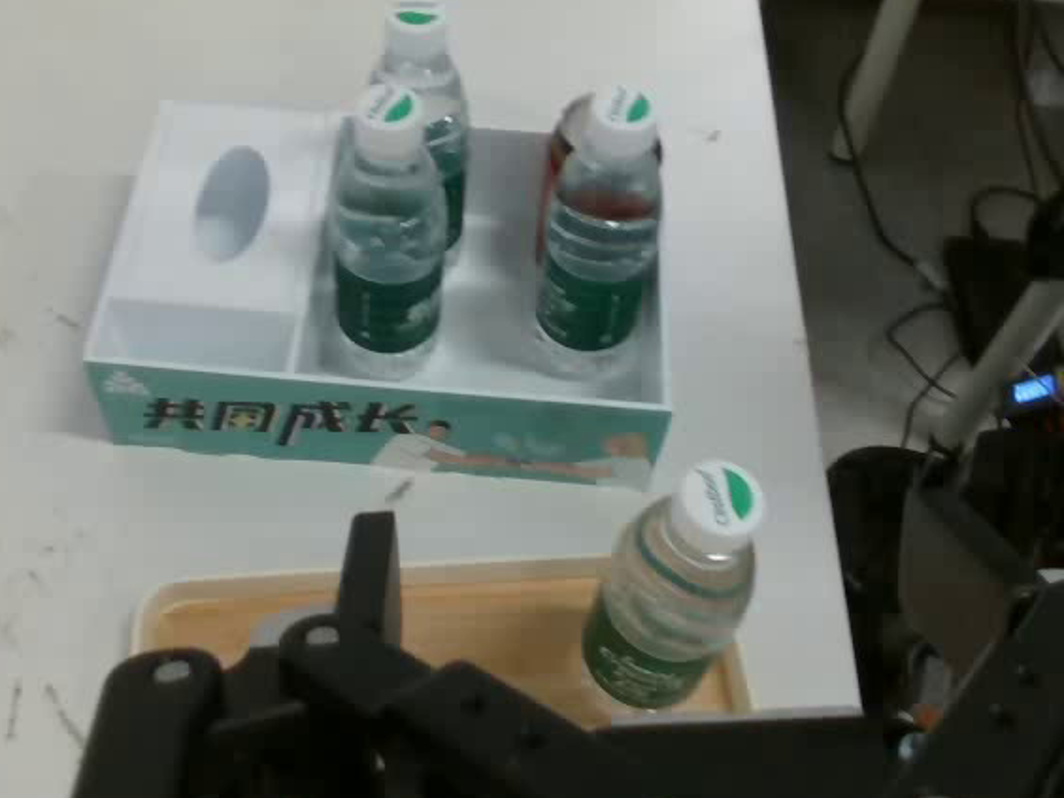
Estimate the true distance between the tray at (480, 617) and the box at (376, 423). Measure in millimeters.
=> roughly 114 millimeters
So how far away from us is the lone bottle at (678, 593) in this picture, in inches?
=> roughly 17.6 inches
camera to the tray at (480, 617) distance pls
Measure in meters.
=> roughly 0.581 meters
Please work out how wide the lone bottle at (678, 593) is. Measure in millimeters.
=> roughly 57 millimeters
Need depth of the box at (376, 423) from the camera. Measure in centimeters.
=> roughly 59.9 centimeters
